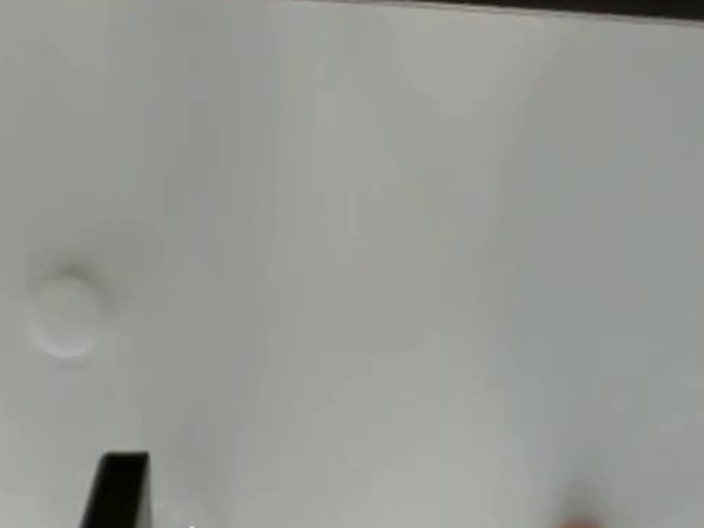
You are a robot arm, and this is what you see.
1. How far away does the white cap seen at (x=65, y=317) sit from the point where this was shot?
Approximately 38.4 cm.
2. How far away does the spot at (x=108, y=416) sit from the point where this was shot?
Approximately 38.7 cm.
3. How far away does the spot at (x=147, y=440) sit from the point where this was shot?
Approximately 38.8 cm.
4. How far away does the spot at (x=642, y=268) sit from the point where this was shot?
Approximately 37.9 cm.
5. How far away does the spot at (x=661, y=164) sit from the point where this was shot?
Approximately 37.6 cm.
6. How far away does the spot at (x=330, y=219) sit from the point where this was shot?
Approximately 38.0 cm.
